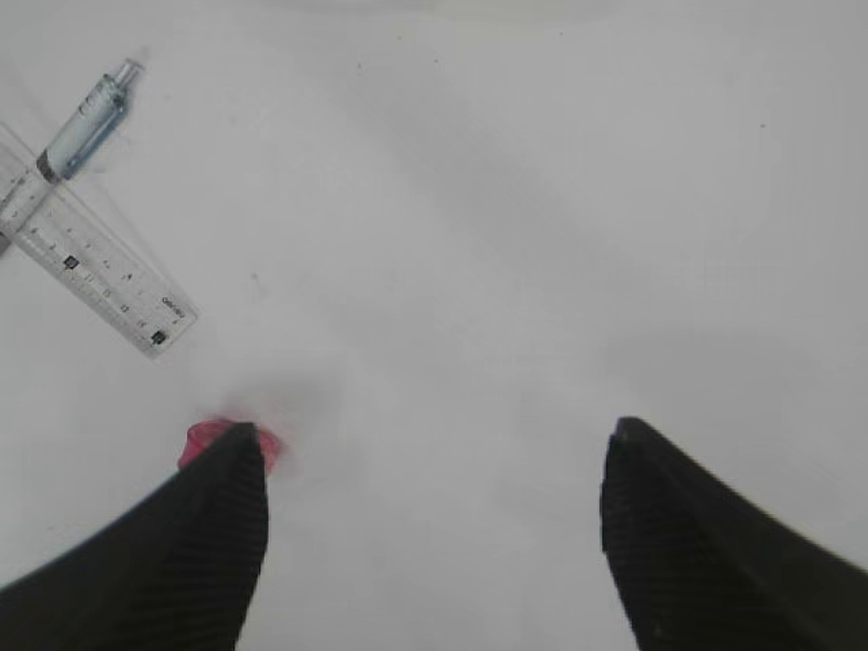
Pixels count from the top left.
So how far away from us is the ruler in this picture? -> 30.4 cm.
